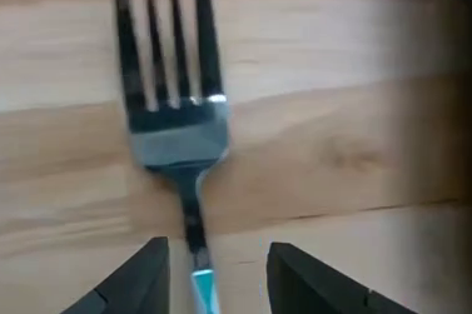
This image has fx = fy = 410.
<question>If I'm the end effector, what's the offset to the fork at <177, 120> from my fingertips?</question>
<answer>Left by 12 millimetres, up by 33 millimetres and forward by 19 millimetres.</answer>
